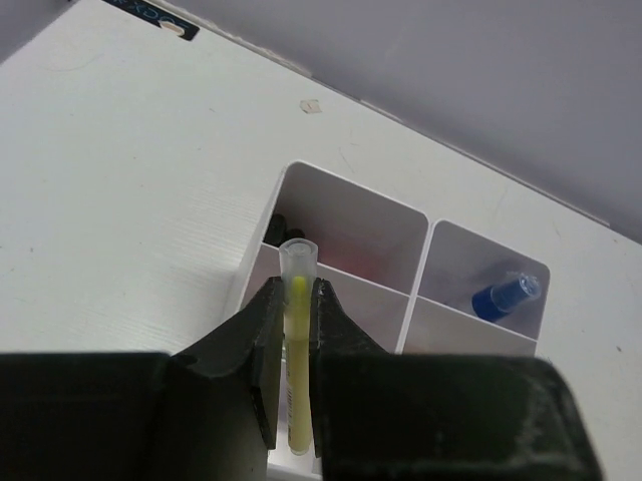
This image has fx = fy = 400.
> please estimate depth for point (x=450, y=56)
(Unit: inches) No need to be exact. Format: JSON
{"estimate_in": 19}
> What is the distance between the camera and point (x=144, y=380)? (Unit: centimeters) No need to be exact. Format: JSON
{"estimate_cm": 3}
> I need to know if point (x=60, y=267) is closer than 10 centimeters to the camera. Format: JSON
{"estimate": false}
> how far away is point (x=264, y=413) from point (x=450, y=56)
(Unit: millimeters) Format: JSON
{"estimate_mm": 520}
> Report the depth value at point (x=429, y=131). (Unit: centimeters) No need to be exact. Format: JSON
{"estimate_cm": 57}
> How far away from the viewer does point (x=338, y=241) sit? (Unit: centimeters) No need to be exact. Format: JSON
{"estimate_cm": 27}
